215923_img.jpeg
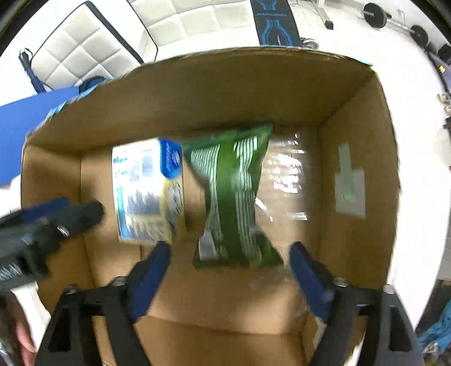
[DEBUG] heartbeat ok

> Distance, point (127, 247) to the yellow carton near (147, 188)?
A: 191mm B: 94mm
B
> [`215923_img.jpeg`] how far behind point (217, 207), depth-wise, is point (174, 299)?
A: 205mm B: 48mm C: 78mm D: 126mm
B
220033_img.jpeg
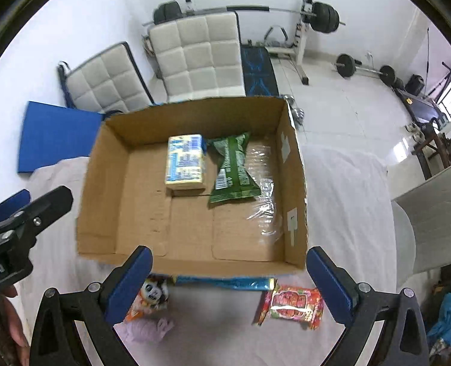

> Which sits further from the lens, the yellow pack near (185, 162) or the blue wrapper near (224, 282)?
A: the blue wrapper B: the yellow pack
B
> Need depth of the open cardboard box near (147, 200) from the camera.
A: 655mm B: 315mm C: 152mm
B
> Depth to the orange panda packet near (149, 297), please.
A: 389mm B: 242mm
B
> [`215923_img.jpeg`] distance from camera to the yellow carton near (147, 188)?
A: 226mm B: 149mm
B
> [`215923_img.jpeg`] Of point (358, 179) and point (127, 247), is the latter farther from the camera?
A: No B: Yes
B
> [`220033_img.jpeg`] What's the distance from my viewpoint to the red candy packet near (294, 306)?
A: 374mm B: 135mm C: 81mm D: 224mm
D
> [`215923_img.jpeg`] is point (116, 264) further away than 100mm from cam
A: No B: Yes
B
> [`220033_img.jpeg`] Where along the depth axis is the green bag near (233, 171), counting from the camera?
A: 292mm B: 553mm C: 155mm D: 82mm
A
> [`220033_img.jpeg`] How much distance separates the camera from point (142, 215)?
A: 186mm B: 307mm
B
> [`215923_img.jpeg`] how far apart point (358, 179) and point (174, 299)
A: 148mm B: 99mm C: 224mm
C
